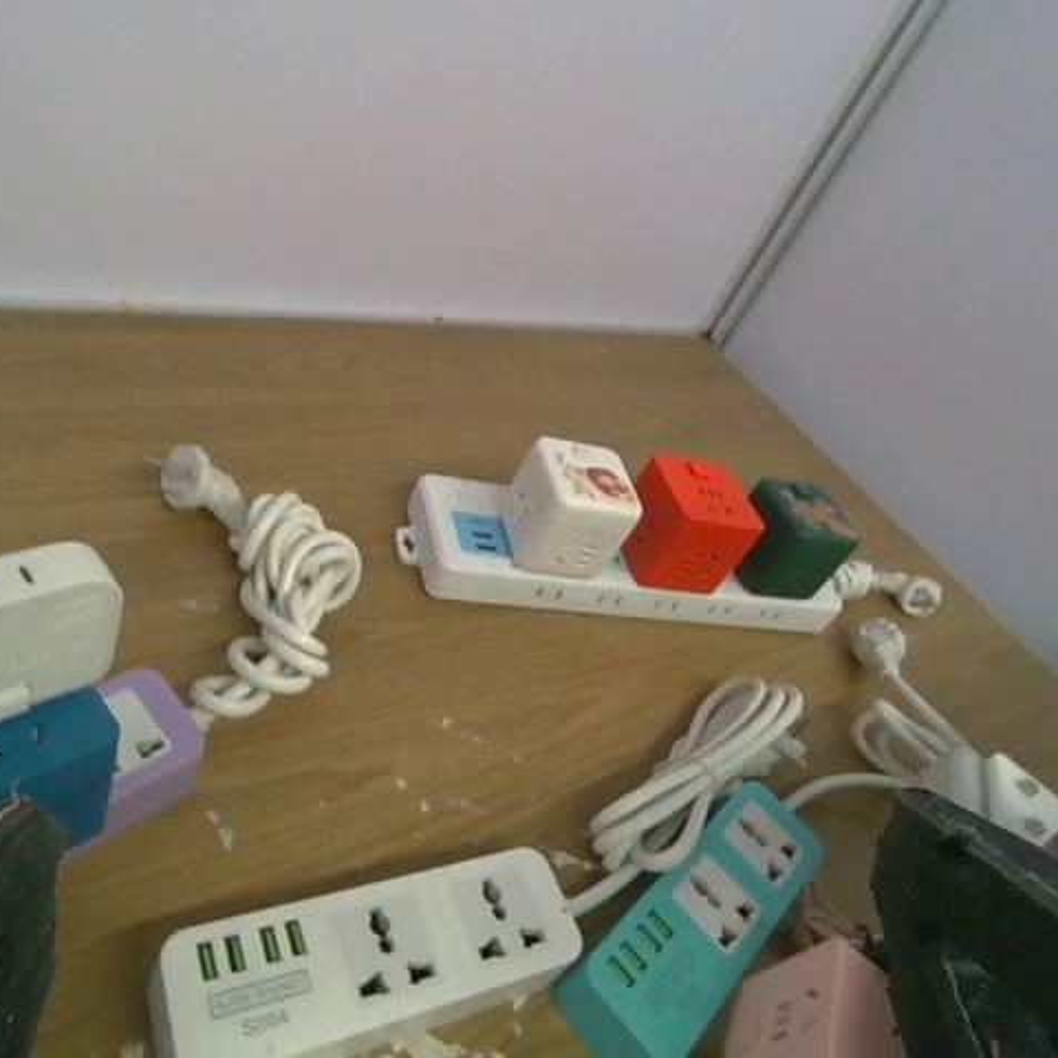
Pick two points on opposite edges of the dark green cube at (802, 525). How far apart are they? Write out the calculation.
Real size ≈ 7.6 cm
Edges: (790, 597), (810, 482)
Size in the image = √((810 - 790)² + (597 - 482)²) = 117 px
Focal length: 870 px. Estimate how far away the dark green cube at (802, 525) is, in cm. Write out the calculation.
Depth = focal length × real size / size in the image = 870 × 7.6 / 117 = 56.5 cm
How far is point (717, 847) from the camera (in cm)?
40.1
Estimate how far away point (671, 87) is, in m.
0.708
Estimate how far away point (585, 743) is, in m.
0.459
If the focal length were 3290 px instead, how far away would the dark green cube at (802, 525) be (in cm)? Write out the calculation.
Depth = focal length × real size / size in the image = 3290 × 7.6 / 117 = 213.7 cm
